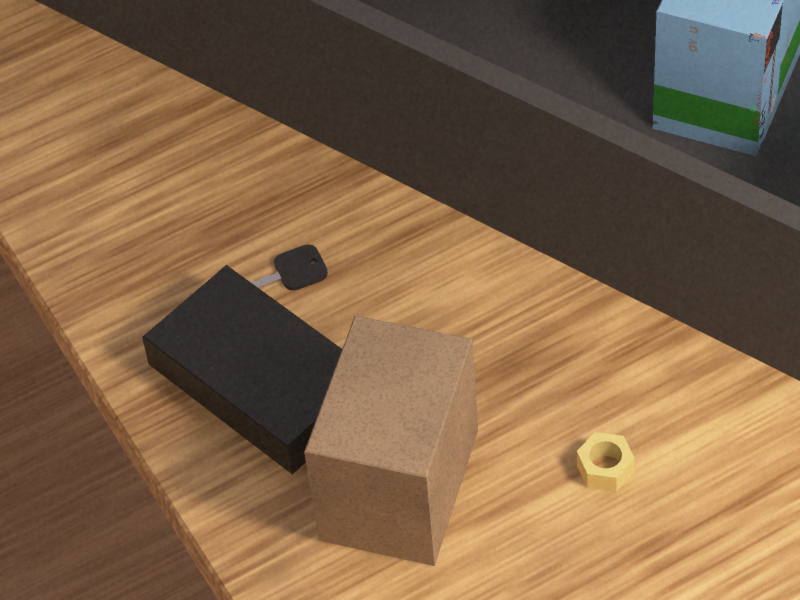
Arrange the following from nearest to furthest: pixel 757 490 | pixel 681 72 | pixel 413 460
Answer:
pixel 413 460, pixel 757 490, pixel 681 72

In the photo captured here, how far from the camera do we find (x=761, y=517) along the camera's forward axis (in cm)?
125.9

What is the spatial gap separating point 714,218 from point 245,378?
0.255 meters

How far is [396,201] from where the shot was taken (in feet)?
4.579

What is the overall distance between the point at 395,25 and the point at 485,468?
0.237 metres

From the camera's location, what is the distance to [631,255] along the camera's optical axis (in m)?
1.317

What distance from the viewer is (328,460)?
1200 mm

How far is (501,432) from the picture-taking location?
129.9cm

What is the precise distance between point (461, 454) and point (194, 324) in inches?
6.43

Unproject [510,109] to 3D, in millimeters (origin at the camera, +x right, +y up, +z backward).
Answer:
(57, 98, -1288)

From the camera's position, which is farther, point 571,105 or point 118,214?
point 118,214

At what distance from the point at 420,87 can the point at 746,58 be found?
6.91 inches

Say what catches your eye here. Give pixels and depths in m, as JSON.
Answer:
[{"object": "key", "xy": [296, 269], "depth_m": 1.367}]

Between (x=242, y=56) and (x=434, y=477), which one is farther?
(x=242, y=56)

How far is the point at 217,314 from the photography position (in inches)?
52.06

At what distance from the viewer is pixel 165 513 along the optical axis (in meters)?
1.309

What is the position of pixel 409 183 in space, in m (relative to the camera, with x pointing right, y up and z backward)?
(0.005, 0.065, -1.399)

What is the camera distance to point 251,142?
1.428 m
